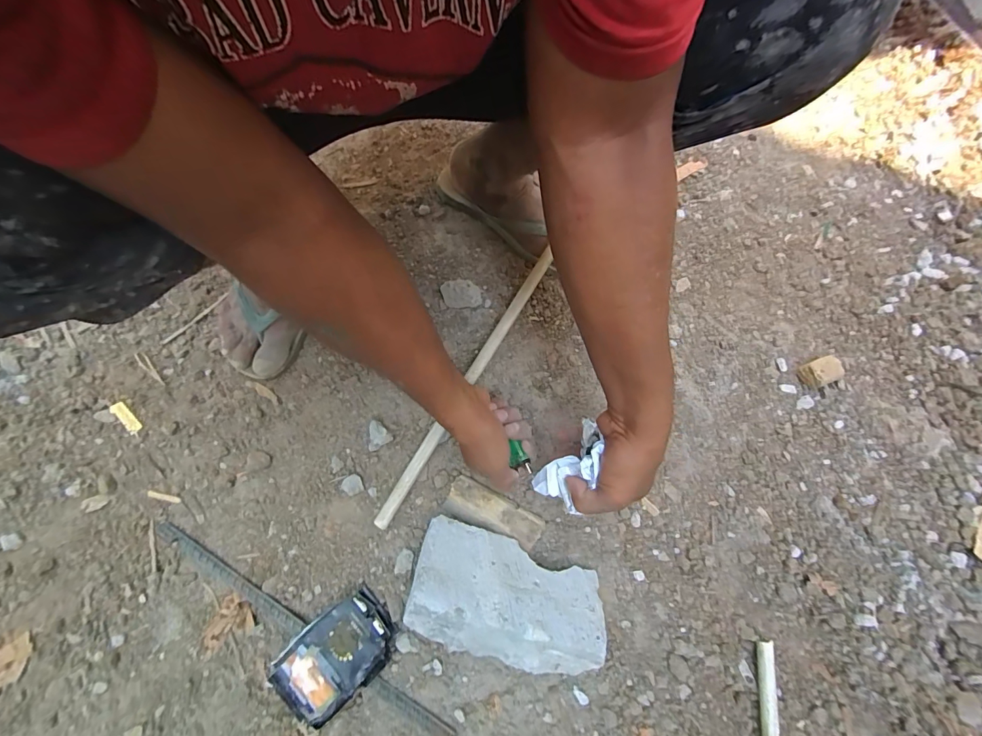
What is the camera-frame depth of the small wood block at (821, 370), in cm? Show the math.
Edges: (799, 380), (841, 362)
Physical size across the view ≈ 6.5 cm
Apparent size = √((841 - 799)² + (380 - 362)²) = 46 px
Focal length ≈ 410 px
Distance = focal length × physical size / apparent size = 410 × 6.5 / 46 = 57.9 cm
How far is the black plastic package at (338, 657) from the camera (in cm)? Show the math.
Edges: (285, 703), (386, 607)
Physical size across the view ≈ 14.2 cm
Apparent size = √((386 - 285)² + (703 - 607)²) = 139 px
Distance = focal length × physical size / apparent size = 410 × 14.2 / 139 = 41.9 cm
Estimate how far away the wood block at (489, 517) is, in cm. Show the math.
Edges: (449, 489), (541, 536)
Physical size across the view ≈ 12.0 cm
Apparent size = √((541 - 449)² + (536 - 489)²) = 103 px
Distance = focal length × physical size / apparent size = 410 × 12.0 / 103 = 47.8 cm
